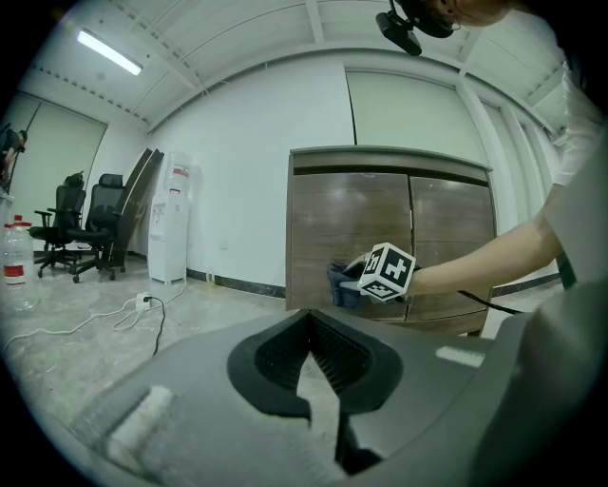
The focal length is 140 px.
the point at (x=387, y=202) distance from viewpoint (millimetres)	375
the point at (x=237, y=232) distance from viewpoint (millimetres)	1108
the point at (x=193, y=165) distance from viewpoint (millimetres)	1260
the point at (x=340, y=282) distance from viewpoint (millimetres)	368
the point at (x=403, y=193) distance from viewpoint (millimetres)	363
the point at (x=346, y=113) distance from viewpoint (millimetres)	923
